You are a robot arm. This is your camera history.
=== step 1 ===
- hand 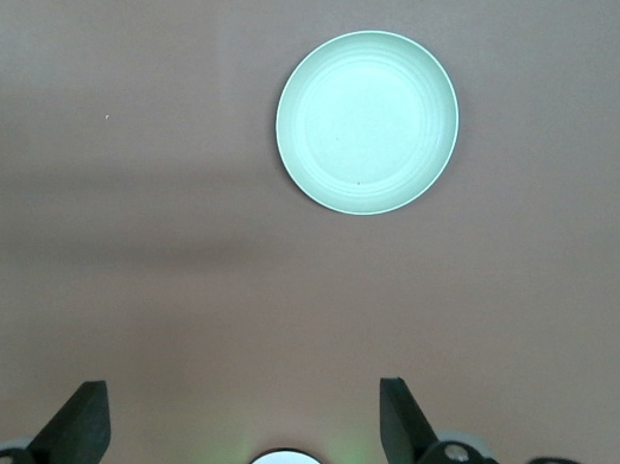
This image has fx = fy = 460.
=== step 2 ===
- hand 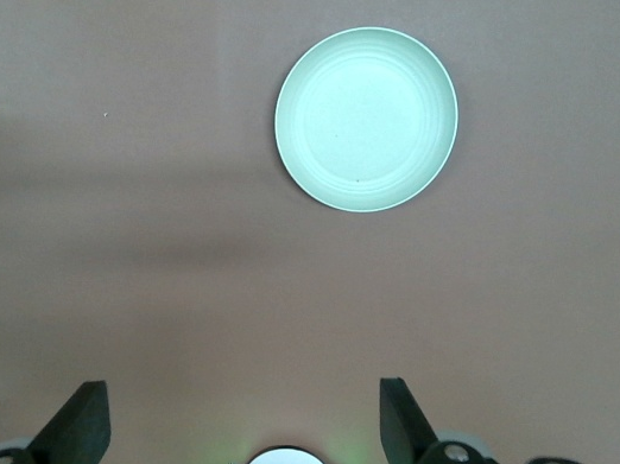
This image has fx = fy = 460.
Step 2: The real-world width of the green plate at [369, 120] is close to 0.226 m.
